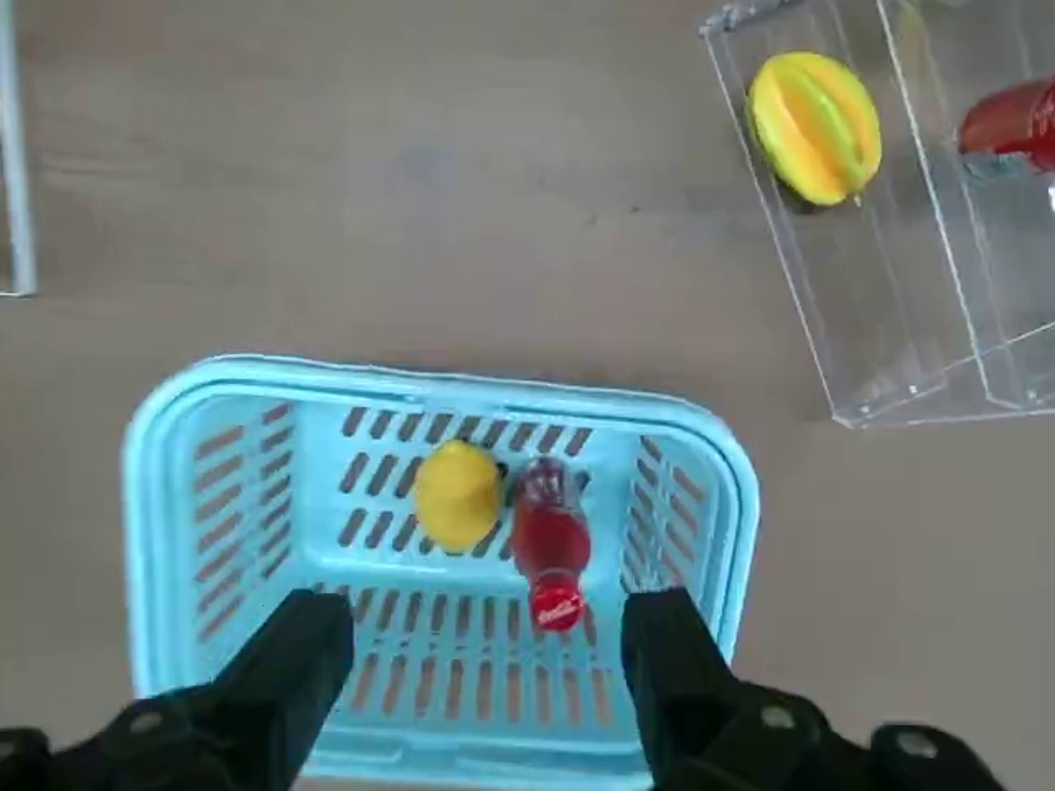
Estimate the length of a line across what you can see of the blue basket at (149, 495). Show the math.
True size ≈ 32.2 cm
Edge pixels: (126, 550), (743, 611)
Apparent size = √((743 − 126)² + (611 − 550)²) = 620 px
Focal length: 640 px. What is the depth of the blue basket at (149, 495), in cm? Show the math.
Depth = focal length × true size ÷ apparent size = 640 × 32.2 ÷ 620 = 33.2 cm
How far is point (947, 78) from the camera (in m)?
0.450
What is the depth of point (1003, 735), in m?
0.577
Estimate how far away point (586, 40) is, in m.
0.441
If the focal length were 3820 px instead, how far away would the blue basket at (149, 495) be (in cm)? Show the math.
Depth = focal length × true size ÷ apparent size = 3820 × 32.2 ÷ 620 = 198.4 cm
